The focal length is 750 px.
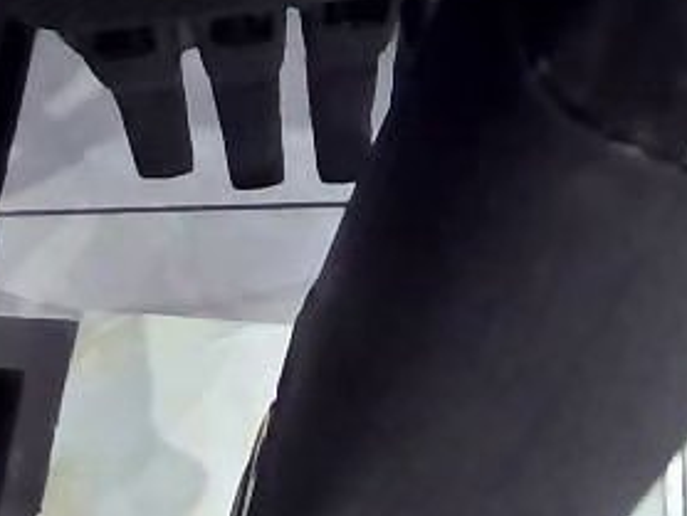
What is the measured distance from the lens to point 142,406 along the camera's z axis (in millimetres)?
181

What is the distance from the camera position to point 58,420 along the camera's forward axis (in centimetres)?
18.8

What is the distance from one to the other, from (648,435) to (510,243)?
19 mm

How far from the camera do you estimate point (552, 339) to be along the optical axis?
0.172 ft

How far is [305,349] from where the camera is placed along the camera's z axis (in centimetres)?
6.7

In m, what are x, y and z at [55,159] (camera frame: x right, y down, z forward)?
(-0.337, -0.115, 0.856)

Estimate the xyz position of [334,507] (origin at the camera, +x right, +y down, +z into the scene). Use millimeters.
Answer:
(-1, 23, 68)

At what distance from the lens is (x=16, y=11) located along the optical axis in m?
0.071

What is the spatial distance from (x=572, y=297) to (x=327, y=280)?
0.023 meters

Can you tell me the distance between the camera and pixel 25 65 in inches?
36.21

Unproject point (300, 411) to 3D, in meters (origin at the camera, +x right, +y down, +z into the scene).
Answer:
(-0.004, 0.014, 0.069)

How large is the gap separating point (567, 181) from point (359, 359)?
2.3 centimetres

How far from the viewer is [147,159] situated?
0.152 metres

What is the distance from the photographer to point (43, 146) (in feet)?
2.845

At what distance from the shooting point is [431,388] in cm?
5.8

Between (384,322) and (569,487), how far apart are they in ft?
0.063

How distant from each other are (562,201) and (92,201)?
828 millimetres
